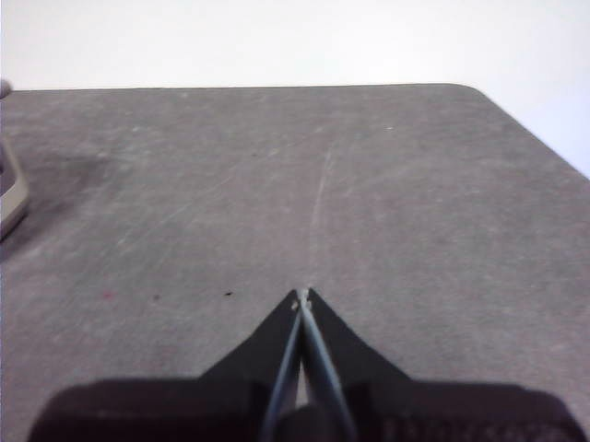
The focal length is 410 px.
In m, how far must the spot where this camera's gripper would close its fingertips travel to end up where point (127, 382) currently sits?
0.071

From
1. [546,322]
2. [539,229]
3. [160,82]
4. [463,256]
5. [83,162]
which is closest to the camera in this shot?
[546,322]

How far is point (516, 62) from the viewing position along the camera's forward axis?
0.699m

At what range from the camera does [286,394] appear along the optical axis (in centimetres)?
9.5

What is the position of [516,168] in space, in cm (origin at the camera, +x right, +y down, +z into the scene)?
(24.0, -5.8, 46.8)

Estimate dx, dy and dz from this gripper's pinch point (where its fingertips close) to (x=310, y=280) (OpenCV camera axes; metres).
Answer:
(0.005, 0.017, 0.197)

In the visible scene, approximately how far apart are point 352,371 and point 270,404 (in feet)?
0.057

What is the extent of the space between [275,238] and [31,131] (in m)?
0.429

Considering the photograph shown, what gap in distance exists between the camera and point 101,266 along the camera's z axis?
1.103 ft

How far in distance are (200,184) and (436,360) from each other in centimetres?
29.6

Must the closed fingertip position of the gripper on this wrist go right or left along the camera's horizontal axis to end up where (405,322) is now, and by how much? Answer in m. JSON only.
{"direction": "right", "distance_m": 0.069}

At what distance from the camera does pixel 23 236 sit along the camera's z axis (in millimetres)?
372

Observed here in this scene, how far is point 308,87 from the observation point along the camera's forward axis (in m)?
0.725

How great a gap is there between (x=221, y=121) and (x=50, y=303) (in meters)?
0.365

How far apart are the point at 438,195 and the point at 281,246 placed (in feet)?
0.575

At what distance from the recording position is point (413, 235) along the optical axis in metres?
0.366

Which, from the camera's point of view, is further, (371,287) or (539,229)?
(539,229)

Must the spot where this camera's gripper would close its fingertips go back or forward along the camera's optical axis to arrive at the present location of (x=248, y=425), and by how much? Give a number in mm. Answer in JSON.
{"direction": "back", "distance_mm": 67}

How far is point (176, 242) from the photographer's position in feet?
1.186

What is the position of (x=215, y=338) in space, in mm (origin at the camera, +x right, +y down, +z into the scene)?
(-58, 79, 275)

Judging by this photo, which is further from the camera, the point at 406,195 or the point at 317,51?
the point at 317,51

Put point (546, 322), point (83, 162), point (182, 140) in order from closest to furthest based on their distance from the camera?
point (546, 322) < point (83, 162) < point (182, 140)

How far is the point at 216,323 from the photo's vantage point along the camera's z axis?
11.25 inches

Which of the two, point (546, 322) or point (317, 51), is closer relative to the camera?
point (546, 322)

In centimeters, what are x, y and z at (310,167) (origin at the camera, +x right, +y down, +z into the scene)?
(0.9, -6.1, 47.9)

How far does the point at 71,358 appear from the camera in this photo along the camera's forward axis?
26.3 cm

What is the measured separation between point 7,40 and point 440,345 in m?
0.787
